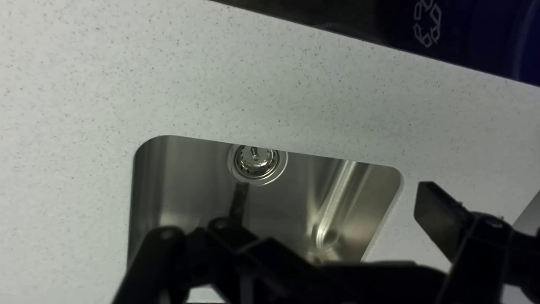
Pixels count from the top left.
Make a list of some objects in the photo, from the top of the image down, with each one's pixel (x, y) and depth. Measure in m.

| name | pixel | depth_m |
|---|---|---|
| metal sink strainer | [254, 166] | 0.605 |
| stainless steel sink | [324, 209] | 0.651 |

